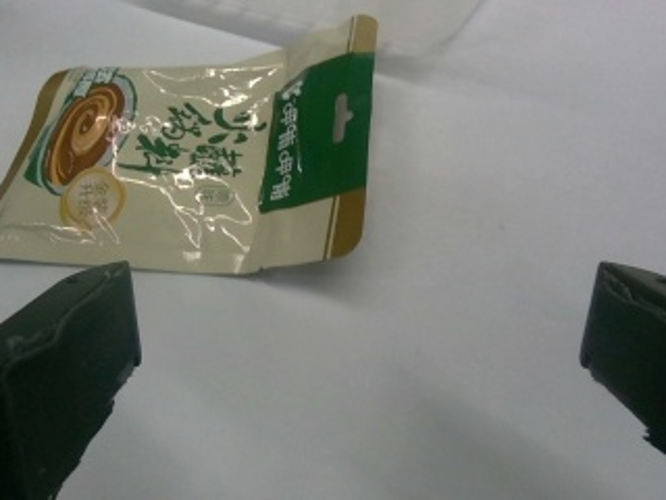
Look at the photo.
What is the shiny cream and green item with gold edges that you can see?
A packet of hotpot dipping sauce

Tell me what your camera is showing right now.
A glossy cream, green and gold food packet with Chinese writing lies on a white surface, with dark gripper fingers at the left and right edges and something pale and translucent at the top.

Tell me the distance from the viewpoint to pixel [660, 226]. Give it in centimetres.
17.0 centimetres.

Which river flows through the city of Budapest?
The Danube

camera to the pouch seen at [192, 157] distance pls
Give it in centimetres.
19.8 centimetres.

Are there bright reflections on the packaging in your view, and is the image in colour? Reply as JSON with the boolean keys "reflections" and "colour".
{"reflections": true, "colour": true}

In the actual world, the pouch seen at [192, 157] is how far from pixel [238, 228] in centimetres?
4.3 centimetres.

